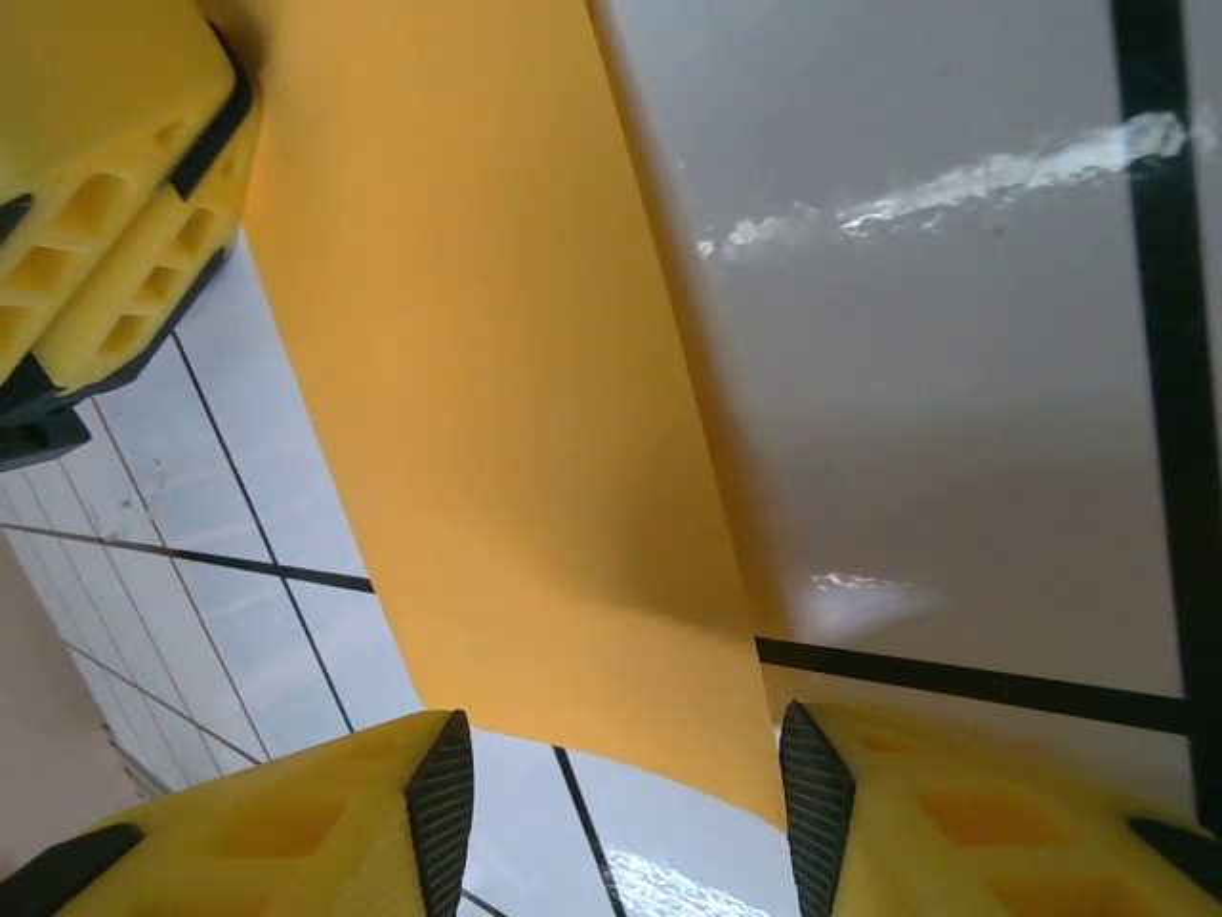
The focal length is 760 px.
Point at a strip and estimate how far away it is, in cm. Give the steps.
Location: (1110, 705)
Endpoints: (758, 653), (1189, 718)
Apparent size = √((1189 - 758)² + (718 - 653)²) = 436 px
Real size ≈ 4.5 cm
Distance = focal length × real size / apparent size = 760 × 4.5 / 436 = 7.8 cm
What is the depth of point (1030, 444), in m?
0.067
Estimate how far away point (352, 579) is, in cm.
17.5
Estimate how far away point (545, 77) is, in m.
0.085
